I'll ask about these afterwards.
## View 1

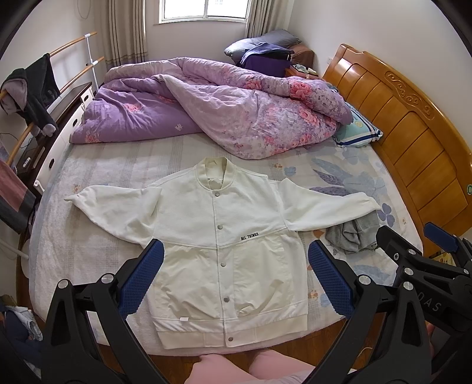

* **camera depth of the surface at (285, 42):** 1.74 m
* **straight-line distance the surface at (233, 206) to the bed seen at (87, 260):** 0.58 m
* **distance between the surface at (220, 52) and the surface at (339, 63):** 1.90 m
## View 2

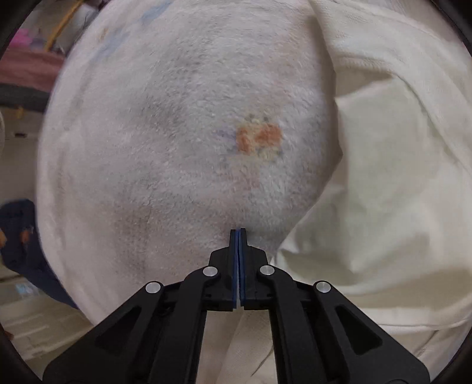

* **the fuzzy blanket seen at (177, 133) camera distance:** 0.13 m
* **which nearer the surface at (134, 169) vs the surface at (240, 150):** the surface at (240, 150)
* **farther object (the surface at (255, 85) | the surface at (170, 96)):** the surface at (170, 96)
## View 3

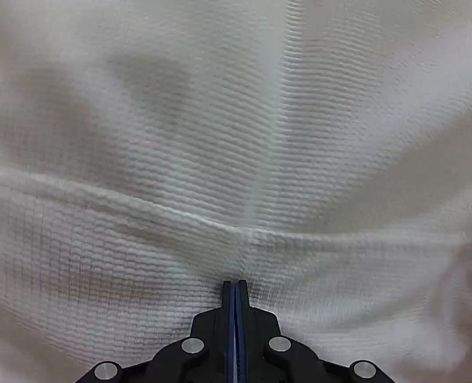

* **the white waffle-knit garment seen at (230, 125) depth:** 0.11 m
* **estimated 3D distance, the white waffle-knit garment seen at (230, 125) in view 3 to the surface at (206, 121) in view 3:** 0.01 m
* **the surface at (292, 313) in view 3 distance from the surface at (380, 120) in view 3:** 0.10 m
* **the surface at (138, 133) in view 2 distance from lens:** 0.14 m
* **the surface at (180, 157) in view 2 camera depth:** 0.13 m
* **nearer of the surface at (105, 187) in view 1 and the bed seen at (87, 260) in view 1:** the bed seen at (87, 260) in view 1
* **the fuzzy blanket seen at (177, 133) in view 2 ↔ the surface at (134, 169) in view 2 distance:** 0.05 m
